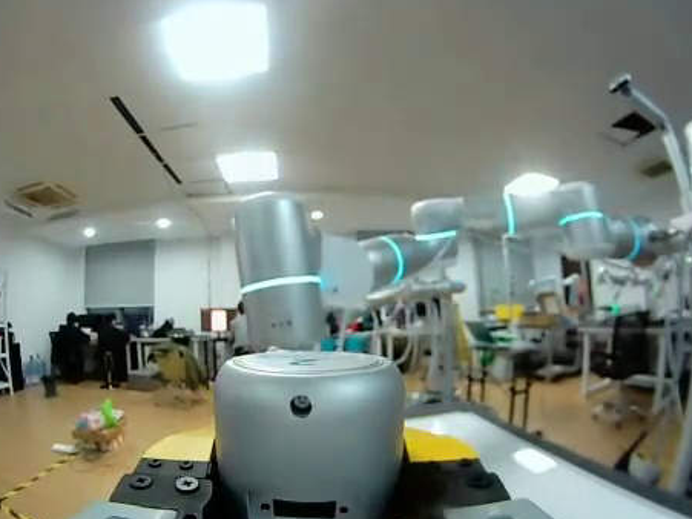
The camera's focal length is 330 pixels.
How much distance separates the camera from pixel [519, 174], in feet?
12.1 feet
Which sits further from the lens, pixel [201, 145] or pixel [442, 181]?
Pixel [442, 181]
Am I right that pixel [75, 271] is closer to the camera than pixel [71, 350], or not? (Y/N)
N
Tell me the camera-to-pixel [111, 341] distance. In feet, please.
13.1 feet
